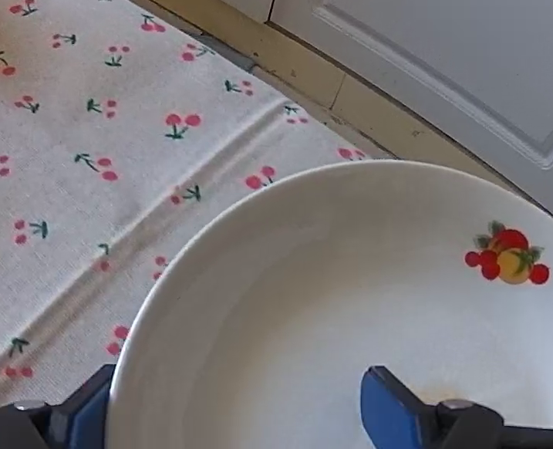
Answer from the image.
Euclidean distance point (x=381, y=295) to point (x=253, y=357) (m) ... 0.05
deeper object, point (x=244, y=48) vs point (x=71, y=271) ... point (x=244, y=48)
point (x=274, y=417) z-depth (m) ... 0.15
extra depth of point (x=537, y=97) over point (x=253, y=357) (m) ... 0.59
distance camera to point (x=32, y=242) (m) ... 0.19
